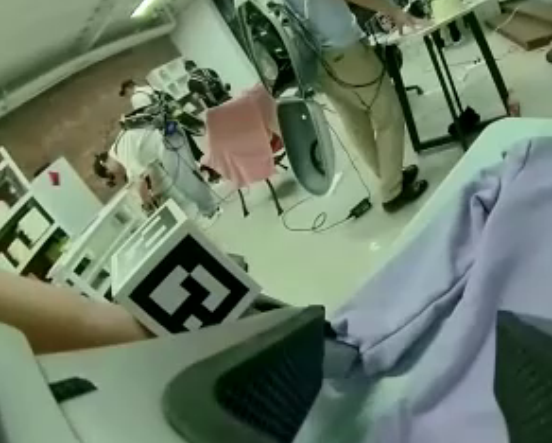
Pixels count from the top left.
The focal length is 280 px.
Q: Give the depth of the spot at (524, 237) relative to the camera. (Unit: centimetres)
A: 19.5
Q: I'd like the distance from the camera to the spot at (543, 258). (Unit: centimetres)
A: 17.6
Q: Estimate, in the real 3D scene, the distance from the spot at (524, 237) to the spot at (231, 283). (Unit: centimetres)
A: 24.9
Q: Quick one: depth of the spot at (501, 29)? (Unit: centimetres)
A: 199.4
